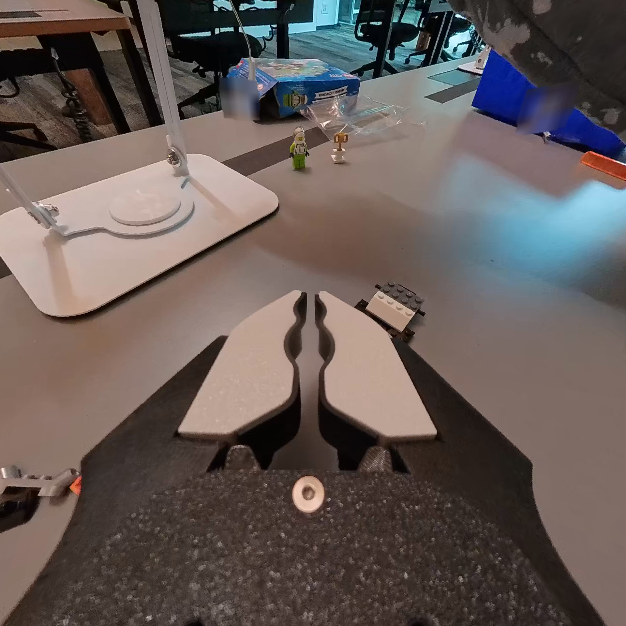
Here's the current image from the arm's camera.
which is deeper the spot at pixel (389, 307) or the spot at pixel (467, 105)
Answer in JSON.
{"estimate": "spot at pixel (467, 105)"}
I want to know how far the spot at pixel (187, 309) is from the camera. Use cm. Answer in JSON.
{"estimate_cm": 20.0}
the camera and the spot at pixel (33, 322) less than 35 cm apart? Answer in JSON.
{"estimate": true}
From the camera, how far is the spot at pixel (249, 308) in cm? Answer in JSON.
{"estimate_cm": 20.4}
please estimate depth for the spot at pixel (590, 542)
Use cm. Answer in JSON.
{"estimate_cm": 13.3}
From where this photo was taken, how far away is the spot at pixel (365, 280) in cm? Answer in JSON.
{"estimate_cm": 23.1}
